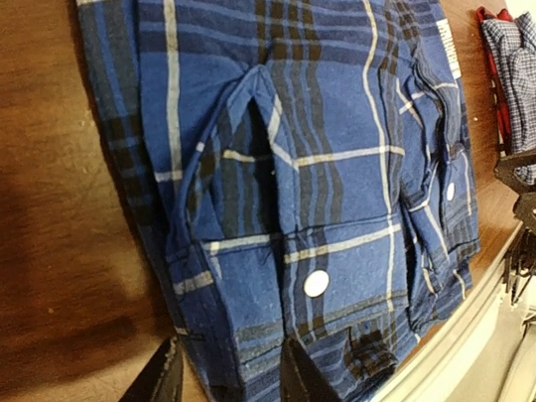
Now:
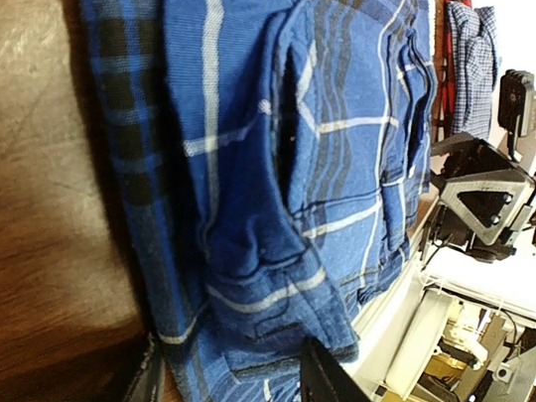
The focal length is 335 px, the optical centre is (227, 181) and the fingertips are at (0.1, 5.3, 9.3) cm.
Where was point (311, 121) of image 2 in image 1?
[286, 157]
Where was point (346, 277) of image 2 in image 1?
[370, 300]
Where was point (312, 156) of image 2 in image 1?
[294, 185]
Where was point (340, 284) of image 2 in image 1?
[364, 306]
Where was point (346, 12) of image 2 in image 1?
[306, 65]
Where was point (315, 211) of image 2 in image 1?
[312, 234]
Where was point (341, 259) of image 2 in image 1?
[356, 280]
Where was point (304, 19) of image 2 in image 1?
[262, 80]
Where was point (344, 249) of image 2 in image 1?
[356, 270]
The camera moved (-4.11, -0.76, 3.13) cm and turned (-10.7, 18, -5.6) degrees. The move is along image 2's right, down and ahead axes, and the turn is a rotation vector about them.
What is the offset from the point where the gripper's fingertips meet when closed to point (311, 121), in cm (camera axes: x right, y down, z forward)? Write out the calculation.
In image 1: (286, 157)
Lens distortion: small
Corrected for the turn = (286, 157) rotated by (10.7, -18, 5.6) degrees = (185, 93)
Parallax in x = 185 - 311 = -126 px
Pixels from centre = 185 - 227 = -42 px
Depth = (focal length · move right - pixels from centre · move ahead) / parallax = (335 · (-4.11) - (-42) · 3.13) / (-126) = (-1376.85 - (-131.46)) / (-126) = -1245.39 / (-126) = 9.9 cm
Right of the camera = (x - centre x) · depth / focal length = (311 - 227) · 9.9 / 335 = 2.5 cm
Down from the camera = (y - centre y) · depth / focal length = (121 - 181) · 9.9 / 335 = -1.8 cm
From the fingertips = (right, down, depth) - fingertips = (2.5, -1.8, 9.9) - (0.1, 5.3, 9.3) = (2.4, -7.1, 0.6) cm
Is that point where the fingertips would close? no
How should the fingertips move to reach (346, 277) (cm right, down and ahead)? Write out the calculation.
In image 1: (370, 300)
Lens distortion: significant, but it mostly cancels in the depth
Corrected for the turn = (370, 300) rotated by (10.7, -18, 5.6) degrees = (245, 234)
Parallax in x = 245 - 346 = -101 px
Pixels from centre = 245 - 227 = 18 px
Depth = (focal length · move right - pixels from centre · move ahead) / parallax = (335 · (-4.11) - 18 · 3.13) / (-101) = (-1376.85 - 56.34) / (-101) = -1433.19 / (-101) = 14.2 cm
Right of the camera ≈ 5.5 cm
Down from the camera ≈ 4.4 cm
From the fingertips = (right, down, depth) - fingertips = (5.5, 4.4, 14.2) - (0.1, 5.3, 9.3) = (5.4, -0.9, 4.9) cm
Is that point where the fingertips would close? no
